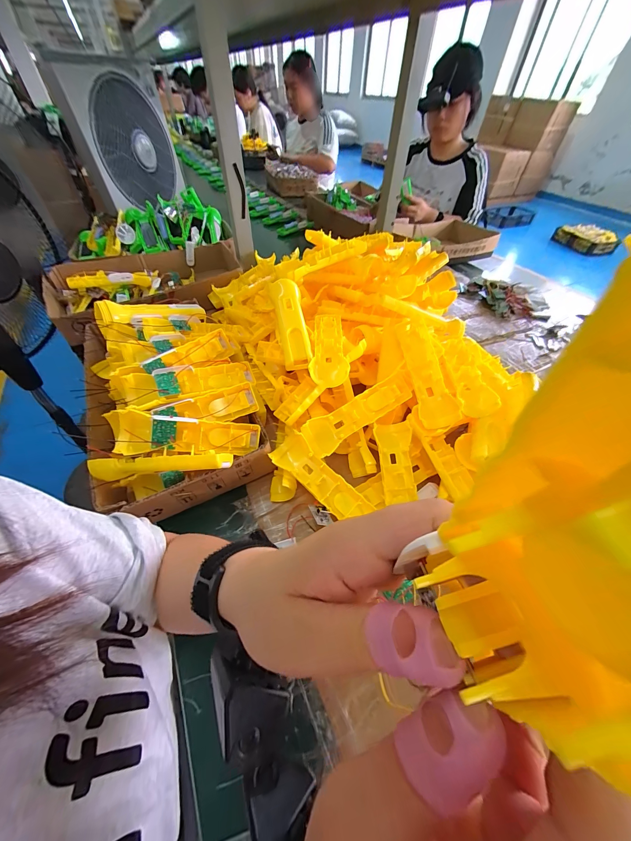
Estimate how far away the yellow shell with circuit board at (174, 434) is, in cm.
35.9
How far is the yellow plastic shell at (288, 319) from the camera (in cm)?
42.9
